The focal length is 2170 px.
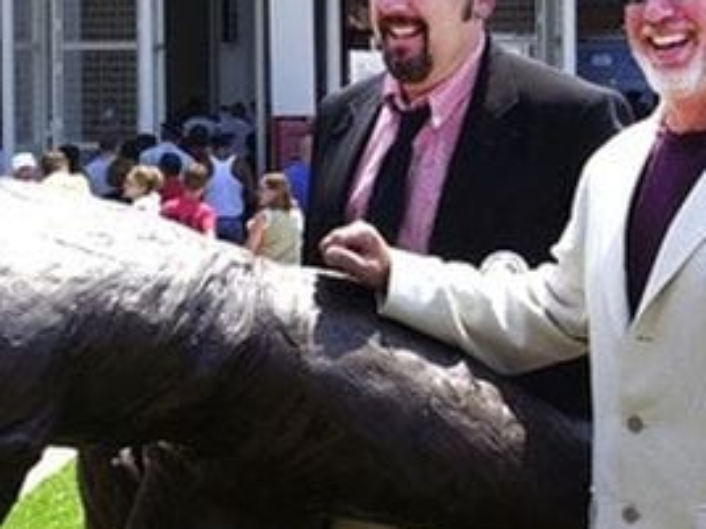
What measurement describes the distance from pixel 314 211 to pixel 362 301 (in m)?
0.57

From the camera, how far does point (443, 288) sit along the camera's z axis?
3260 millimetres

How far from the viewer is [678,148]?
3134 millimetres

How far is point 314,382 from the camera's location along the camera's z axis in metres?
3.11

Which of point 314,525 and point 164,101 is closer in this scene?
point 314,525

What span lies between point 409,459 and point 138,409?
406mm

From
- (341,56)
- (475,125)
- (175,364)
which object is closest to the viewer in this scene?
(175,364)

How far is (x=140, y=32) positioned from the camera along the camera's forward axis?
1843 centimetres

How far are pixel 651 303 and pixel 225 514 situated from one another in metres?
0.71

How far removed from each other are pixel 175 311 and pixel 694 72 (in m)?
0.79

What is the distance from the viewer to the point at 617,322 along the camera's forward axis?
10.2ft

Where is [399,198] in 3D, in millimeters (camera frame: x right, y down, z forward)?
(76, -109, 3610)

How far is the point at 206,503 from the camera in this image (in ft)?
10.6

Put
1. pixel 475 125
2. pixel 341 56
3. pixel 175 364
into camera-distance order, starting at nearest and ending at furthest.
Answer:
pixel 175 364 → pixel 475 125 → pixel 341 56

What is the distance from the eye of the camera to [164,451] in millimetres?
3257

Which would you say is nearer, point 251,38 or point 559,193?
point 559,193

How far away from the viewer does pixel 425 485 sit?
10.3 feet

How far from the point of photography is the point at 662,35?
302 cm

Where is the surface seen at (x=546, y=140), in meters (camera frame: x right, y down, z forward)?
(0.31, -0.20, 3.56)

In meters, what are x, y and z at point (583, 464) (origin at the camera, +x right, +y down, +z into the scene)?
(0.34, 0.30, 3.27)

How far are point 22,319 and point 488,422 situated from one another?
0.75 meters

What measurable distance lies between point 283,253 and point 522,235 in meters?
8.27

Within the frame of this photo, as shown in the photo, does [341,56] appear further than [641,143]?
Yes
